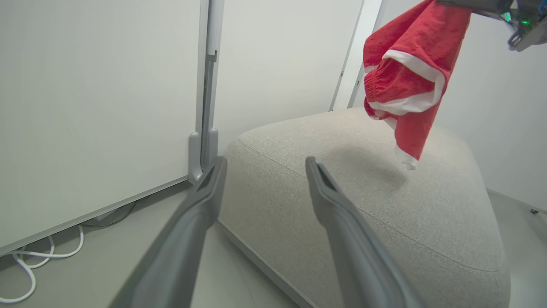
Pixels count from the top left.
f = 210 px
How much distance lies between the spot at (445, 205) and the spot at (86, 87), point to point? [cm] 71.4 centimeters.
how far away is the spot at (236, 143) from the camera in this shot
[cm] 49.7 centimeters.
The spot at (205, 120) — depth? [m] 0.725 meters.
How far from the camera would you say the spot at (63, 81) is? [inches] 15.4 inches.
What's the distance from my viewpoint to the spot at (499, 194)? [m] 1.164 meters.
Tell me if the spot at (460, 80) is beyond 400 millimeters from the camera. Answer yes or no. Yes.
